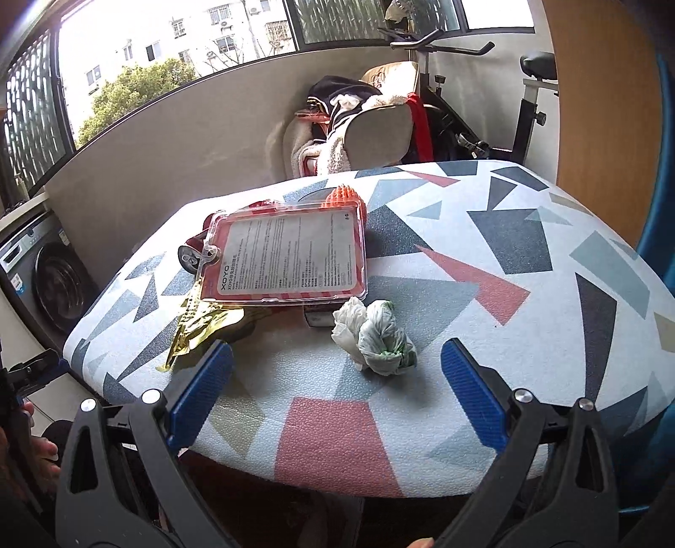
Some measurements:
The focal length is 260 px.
What depth does the camera see the red card at 287,257 at, in cm? No need to be exact. -> 23
The crumpled white tissue at 375,337 closer than 30 centimeters to the lens? Write 1 for yes and 0 for no. -> 1
How far does the red card at 287,257 sit from the crumpled white tissue at 375,337, in cm? No need to be exact. -> 12
How far into the scene is the table at 527,261, counting from the camera, in cm? No need to be exact. -> 22
the camera and point 541,263 less than 51 centimeters apart? Write 1 for yes and 0 for no. -> 1
In this picture, how far from the camera is point 127,315, in cm? No need to be exact. -> 31
